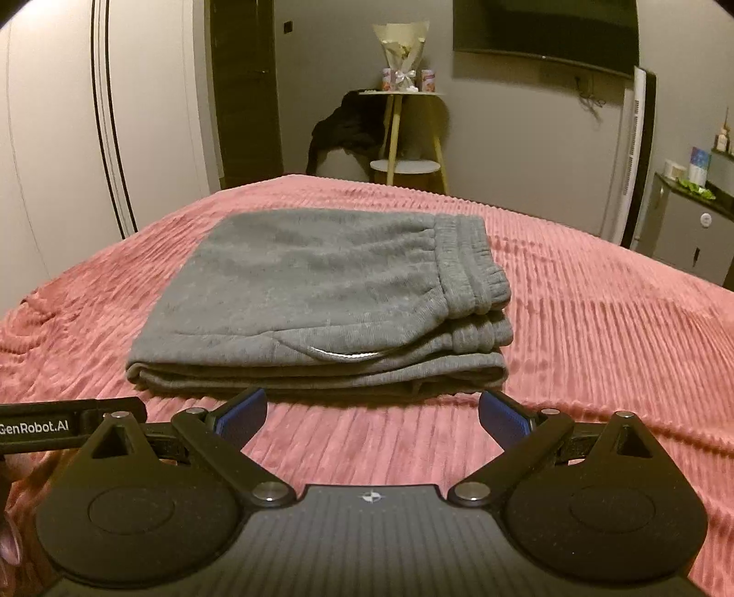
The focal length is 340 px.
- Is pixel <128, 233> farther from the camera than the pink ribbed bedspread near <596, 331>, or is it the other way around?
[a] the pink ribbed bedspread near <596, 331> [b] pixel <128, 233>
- [b]
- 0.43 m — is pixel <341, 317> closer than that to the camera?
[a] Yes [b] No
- [a]
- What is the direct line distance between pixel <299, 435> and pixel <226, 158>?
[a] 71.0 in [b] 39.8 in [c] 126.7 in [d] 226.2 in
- [c]
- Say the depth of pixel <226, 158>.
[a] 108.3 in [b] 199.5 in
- [a]
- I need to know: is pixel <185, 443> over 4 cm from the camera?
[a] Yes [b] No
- [a]
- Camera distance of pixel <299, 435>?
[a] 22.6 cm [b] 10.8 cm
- [a]
